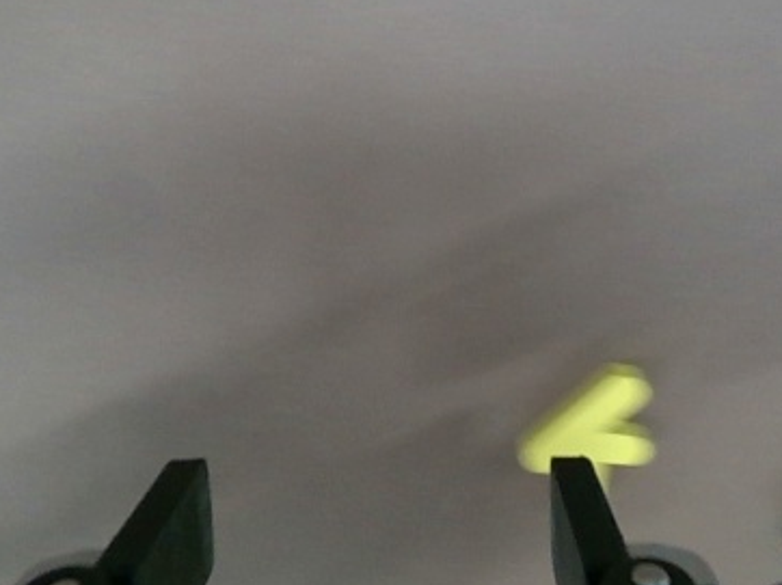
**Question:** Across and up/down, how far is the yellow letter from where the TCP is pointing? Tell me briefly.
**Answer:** 4.6 cm to the right and 0.3 cm up should do it.

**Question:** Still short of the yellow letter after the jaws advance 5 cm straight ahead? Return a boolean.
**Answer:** false

